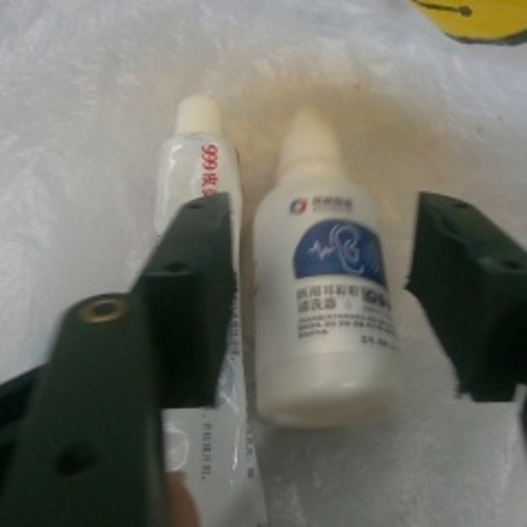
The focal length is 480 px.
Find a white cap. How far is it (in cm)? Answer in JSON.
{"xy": [200, 110], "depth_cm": 13.7}
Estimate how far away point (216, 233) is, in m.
0.09
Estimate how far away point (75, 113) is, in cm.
14.2
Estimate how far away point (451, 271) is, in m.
0.09
